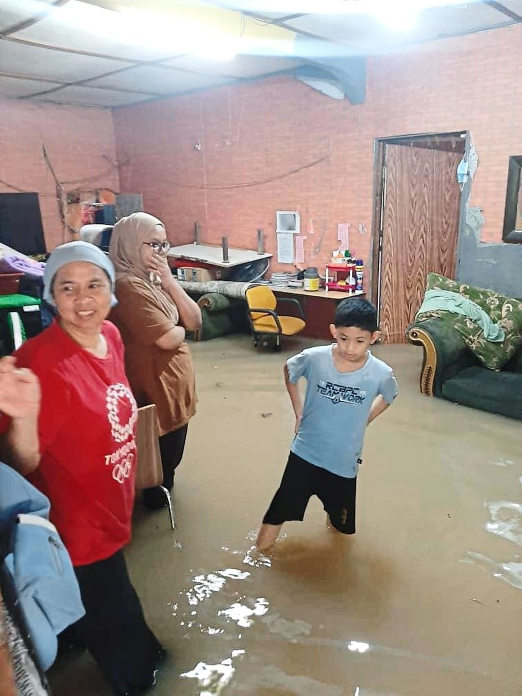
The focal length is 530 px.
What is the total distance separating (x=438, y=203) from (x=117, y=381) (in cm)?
515

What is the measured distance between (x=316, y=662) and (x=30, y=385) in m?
1.43

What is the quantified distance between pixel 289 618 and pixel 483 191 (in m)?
4.18

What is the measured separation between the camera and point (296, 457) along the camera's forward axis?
86.4 inches

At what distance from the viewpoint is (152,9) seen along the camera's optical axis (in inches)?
141

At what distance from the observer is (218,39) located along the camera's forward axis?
4324 mm

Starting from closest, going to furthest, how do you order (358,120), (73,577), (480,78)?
(73,577)
(480,78)
(358,120)

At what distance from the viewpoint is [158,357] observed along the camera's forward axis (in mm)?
2404

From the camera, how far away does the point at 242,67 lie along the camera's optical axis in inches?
219

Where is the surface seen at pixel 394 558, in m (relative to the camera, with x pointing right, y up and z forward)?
(0.61, -0.96, 2.42)

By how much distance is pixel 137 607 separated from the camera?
5.50ft

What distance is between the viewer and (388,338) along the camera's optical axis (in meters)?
5.96

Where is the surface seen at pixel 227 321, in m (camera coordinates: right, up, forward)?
(-0.41, 0.31, 6.40)

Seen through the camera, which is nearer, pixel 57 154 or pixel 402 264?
pixel 402 264

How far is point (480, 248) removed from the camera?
4980mm

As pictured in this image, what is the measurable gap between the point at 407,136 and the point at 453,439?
3.13 meters

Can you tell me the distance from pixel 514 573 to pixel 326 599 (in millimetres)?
845

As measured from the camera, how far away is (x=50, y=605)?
1119 millimetres

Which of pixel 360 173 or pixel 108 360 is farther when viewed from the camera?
pixel 360 173

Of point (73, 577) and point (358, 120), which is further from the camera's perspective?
point (358, 120)

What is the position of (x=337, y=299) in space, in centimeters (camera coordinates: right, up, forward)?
(81, 52, 565)

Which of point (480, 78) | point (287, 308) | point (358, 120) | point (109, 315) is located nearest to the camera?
point (109, 315)

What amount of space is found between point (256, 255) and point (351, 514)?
4.70 m
